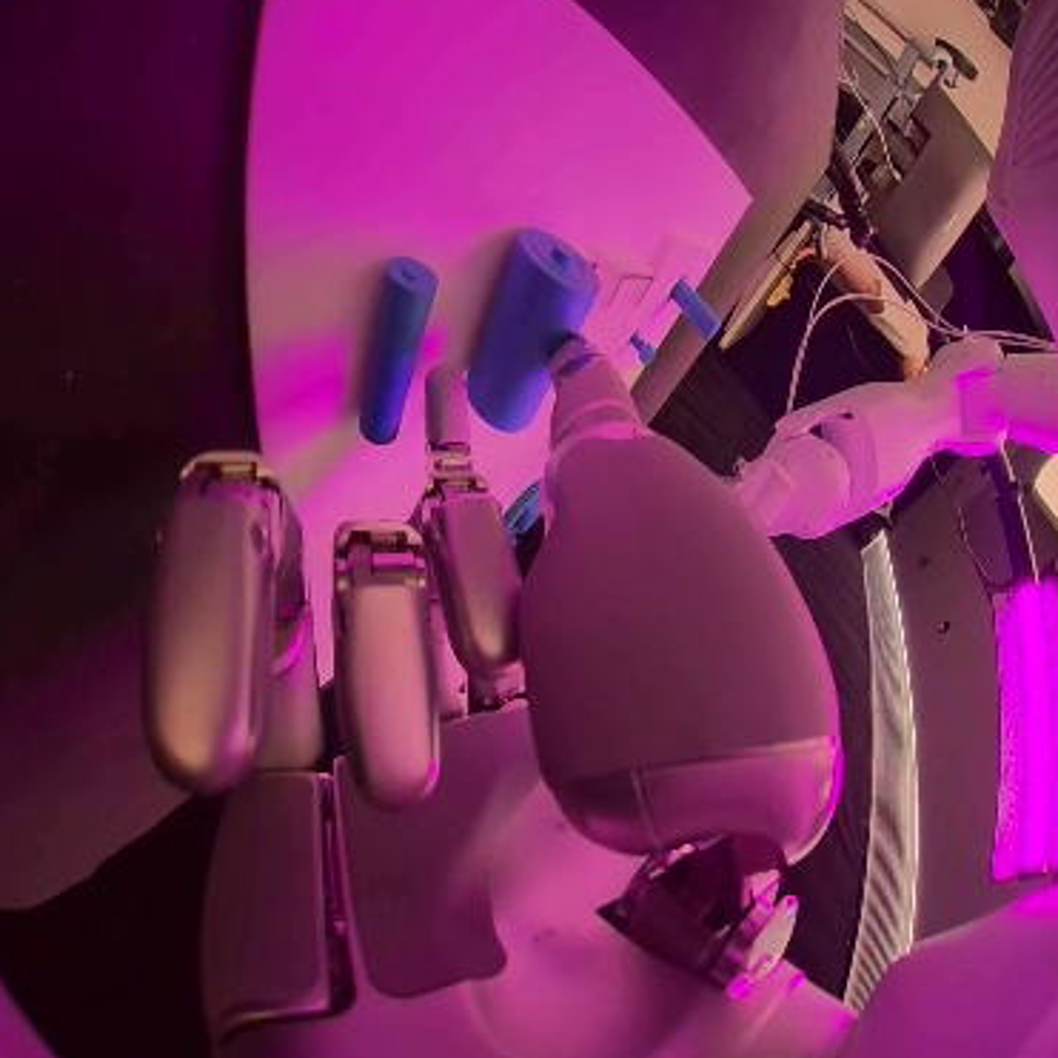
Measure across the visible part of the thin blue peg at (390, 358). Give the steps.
Real size ≈ 4.8 cm
Opposite edges: (370, 440), (415, 260)
Size in the image = √((415 - 370)² + (440 - 260)²) = 186 px
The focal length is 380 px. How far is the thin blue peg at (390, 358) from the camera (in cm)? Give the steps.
Distance = focal length × real size / size in the image = 380 × 4.8 / 186 = 9.8 cm
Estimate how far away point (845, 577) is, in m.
2.199
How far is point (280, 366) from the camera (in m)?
0.089
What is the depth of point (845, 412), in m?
0.330
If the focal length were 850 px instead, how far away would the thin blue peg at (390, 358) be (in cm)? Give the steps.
Distance = focal length × real size / size in the image = 850 × 4.8 / 186 = 21.9 cm
